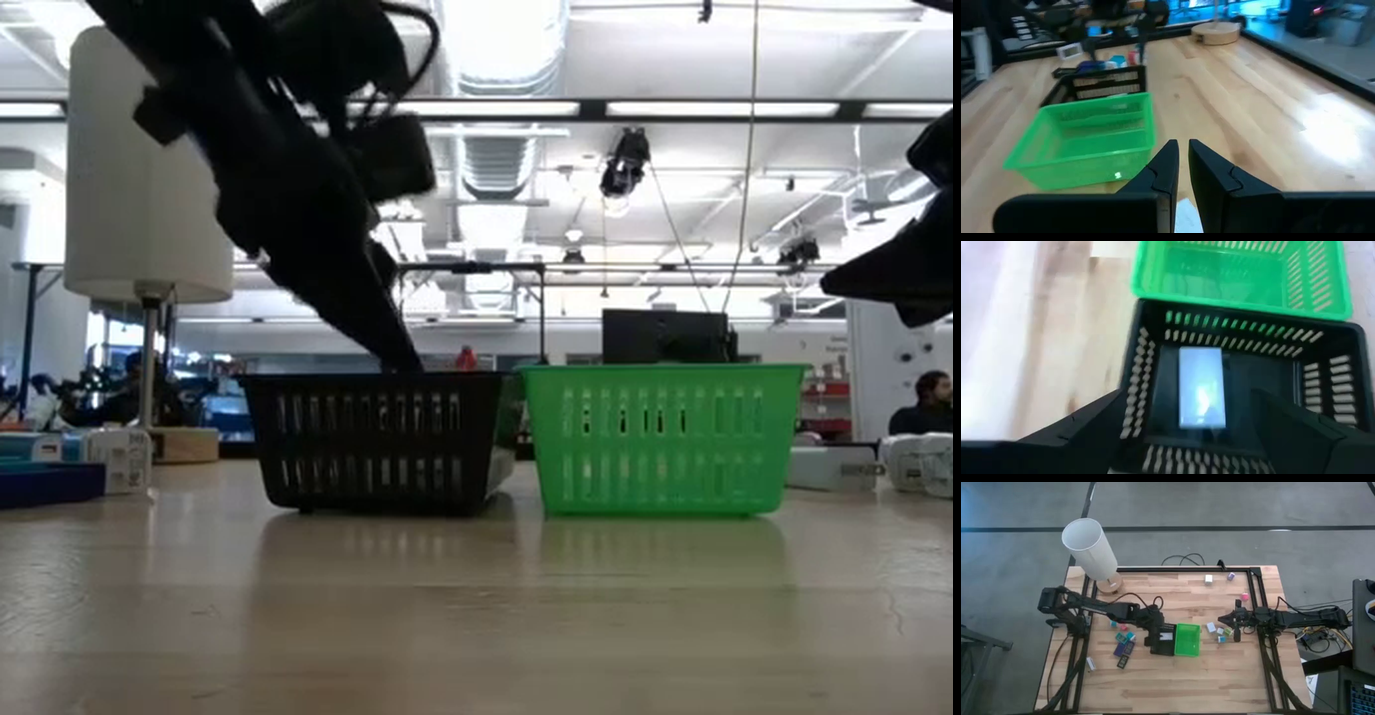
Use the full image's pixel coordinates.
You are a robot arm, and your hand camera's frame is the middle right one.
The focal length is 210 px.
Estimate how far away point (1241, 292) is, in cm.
21.0
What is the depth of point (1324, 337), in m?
0.153
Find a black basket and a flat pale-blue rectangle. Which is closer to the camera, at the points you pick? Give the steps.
Black basket: at (1133, 381), depth ~ 14.0 cm
Flat pale-blue rectangle: at (1202, 396), depth ~ 16.2 cm
Comparison: 14.0 < 16.2
Closer: black basket
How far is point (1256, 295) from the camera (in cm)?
20.9
